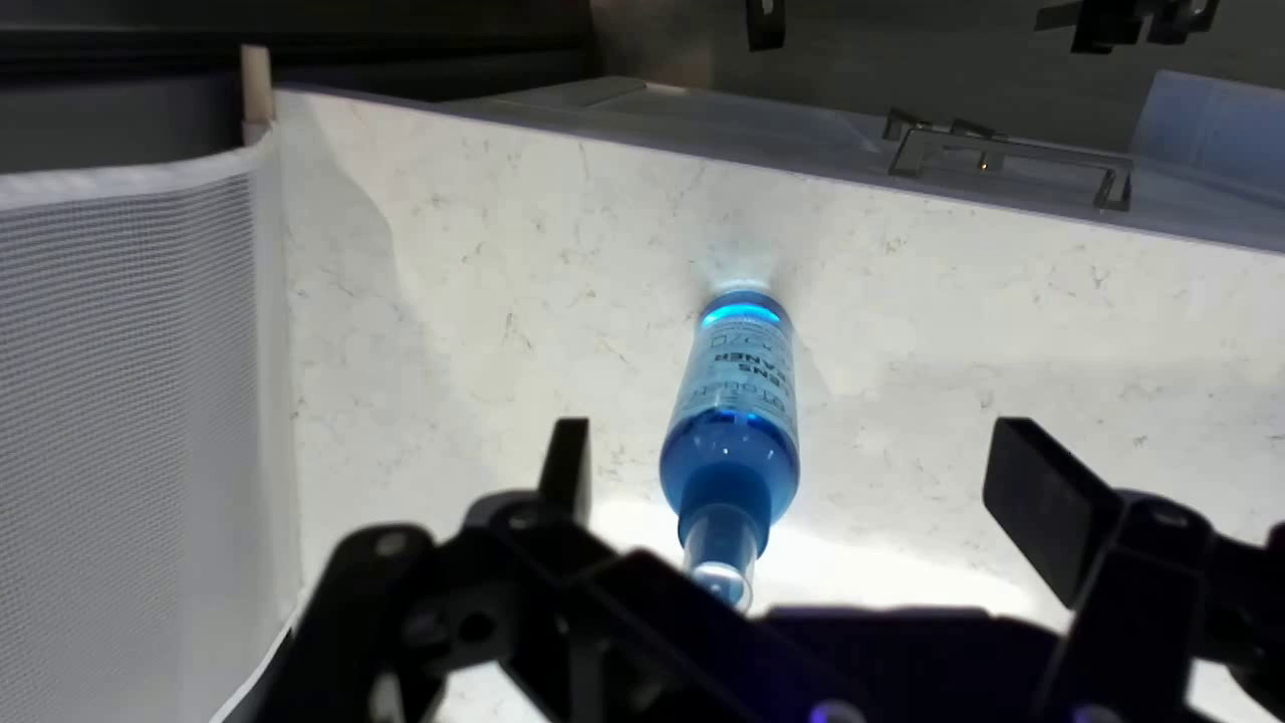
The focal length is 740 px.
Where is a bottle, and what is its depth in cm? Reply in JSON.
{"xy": [739, 392], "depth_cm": 25.3}
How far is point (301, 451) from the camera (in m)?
0.440
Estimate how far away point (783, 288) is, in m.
0.363
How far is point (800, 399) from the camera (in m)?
0.385
